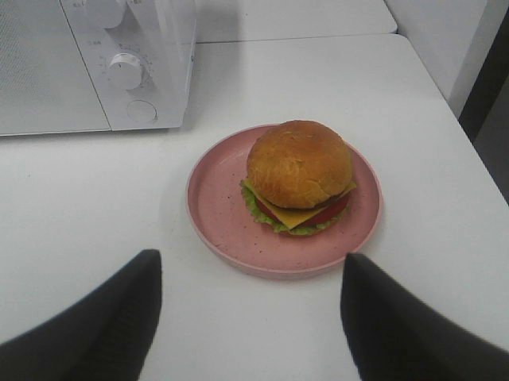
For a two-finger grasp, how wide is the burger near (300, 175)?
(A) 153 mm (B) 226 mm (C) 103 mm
(C) 103 mm
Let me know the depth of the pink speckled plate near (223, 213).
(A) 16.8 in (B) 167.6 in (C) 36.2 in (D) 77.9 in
(A) 16.8 in
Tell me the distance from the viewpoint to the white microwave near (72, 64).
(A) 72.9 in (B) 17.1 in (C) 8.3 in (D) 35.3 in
(B) 17.1 in
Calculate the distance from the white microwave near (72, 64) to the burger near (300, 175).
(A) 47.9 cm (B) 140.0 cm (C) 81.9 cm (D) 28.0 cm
(D) 28.0 cm
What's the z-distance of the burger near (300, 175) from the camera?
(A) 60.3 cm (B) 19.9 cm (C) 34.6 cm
(C) 34.6 cm
